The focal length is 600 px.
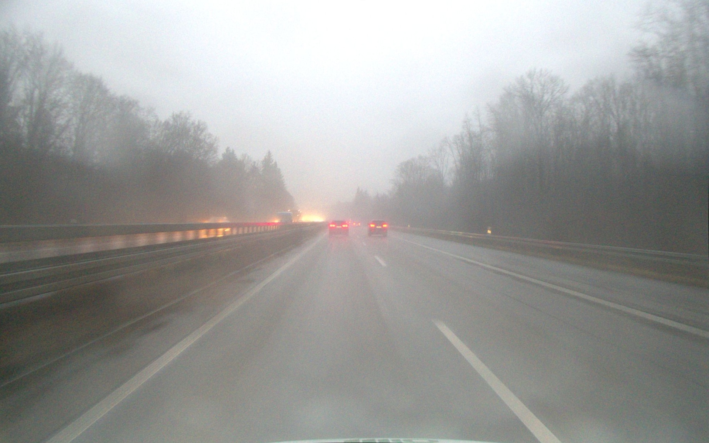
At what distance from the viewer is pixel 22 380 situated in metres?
5.29

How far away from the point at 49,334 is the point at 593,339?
22.2ft

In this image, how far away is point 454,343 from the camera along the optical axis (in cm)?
780

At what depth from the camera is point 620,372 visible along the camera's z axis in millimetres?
6157

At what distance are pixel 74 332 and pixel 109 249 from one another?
151 inches

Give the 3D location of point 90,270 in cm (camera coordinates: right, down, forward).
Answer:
(-404, 74, 892)

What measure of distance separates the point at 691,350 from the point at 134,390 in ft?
21.0

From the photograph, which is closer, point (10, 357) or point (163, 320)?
point (10, 357)

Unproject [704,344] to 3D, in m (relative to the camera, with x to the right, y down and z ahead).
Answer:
(4.33, 1.53, 7.52)

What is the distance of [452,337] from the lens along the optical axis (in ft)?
26.5

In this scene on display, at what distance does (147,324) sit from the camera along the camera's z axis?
27.8 ft

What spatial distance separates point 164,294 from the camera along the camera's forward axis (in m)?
10.2

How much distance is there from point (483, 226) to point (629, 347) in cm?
3342

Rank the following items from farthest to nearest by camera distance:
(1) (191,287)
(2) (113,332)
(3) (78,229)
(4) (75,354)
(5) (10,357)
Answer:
(1) (191,287)
(3) (78,229)
(2) (113,332)
(4) (75,354)
(5) (10,357)

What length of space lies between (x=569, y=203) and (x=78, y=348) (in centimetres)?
3827

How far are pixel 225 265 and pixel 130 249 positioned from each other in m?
5.25

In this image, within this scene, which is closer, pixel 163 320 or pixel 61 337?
pixel 61 337

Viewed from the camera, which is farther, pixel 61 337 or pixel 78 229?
pixel 78 229

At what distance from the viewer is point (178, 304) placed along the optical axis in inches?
396

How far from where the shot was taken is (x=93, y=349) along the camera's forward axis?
22.7 feet

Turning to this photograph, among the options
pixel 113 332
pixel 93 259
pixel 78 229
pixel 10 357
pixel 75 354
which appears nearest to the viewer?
pixel 10 357

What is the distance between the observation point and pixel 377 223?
59584 mm

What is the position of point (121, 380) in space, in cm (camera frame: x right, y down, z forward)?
(-223, 144, 556)
